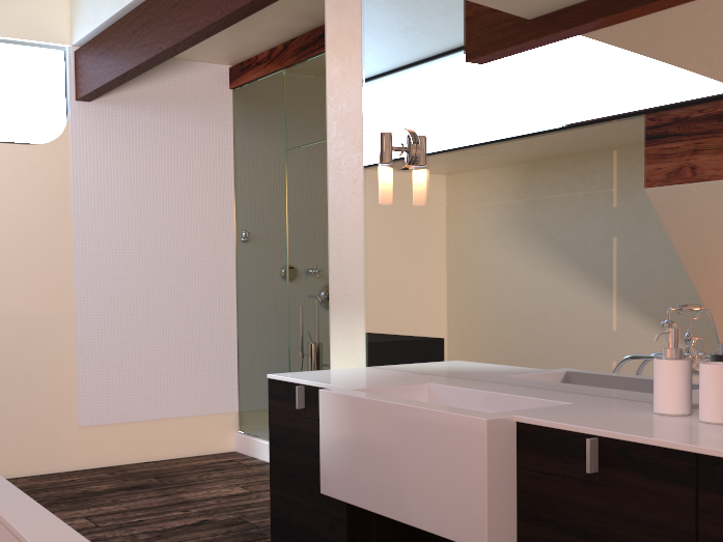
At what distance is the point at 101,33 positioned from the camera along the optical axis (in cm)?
504

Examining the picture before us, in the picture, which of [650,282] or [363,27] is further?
[363,27]

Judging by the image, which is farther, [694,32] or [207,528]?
[207,528]

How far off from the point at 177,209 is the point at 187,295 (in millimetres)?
544

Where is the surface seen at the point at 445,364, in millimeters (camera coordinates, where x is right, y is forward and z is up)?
(236, 2589, -263)

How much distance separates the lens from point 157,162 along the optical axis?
18.7ft

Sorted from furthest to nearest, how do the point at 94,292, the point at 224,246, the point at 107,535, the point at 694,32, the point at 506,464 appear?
1. the point at 224,246
2. the point at 94,292
3. the point at 107,535
4. the point at 694,32
5. the point at 506,464

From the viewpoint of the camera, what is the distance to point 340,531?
2.39 m

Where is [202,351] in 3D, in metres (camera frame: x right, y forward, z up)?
(-1.02, 5.83, -0.52)

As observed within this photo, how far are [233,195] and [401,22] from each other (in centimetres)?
335

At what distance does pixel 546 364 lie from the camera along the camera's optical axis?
2276mm

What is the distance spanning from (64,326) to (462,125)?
3523mm

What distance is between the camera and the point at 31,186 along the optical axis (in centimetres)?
525

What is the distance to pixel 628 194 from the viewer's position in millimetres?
2078

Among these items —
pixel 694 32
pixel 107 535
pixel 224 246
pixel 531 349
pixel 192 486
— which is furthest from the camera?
pixel 224 246

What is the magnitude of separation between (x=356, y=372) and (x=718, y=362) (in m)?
1.17

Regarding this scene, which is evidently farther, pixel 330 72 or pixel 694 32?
pixel 330 72

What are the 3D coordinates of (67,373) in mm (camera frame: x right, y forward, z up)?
(-1738, 5340, -606)

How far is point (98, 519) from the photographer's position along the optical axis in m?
4.25

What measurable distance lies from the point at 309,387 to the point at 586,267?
81 cm

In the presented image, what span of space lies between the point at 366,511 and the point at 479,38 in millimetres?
1287

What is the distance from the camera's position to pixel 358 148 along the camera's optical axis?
9.74 feet

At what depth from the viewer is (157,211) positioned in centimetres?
567
